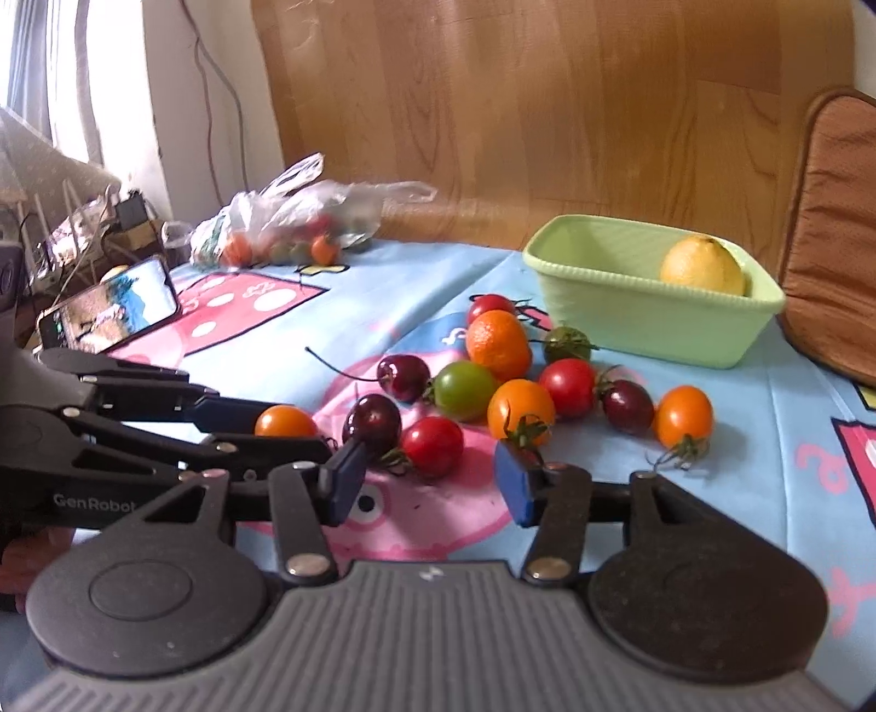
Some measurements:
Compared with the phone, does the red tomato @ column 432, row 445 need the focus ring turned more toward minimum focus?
Yes.
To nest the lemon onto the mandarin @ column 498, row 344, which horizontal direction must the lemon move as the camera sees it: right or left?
Left.
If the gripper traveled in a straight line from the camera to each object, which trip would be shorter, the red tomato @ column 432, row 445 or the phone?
The red tomato.
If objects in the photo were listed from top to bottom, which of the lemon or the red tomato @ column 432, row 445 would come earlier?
The lemon.
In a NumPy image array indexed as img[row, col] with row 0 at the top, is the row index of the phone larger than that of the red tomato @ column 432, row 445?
No.
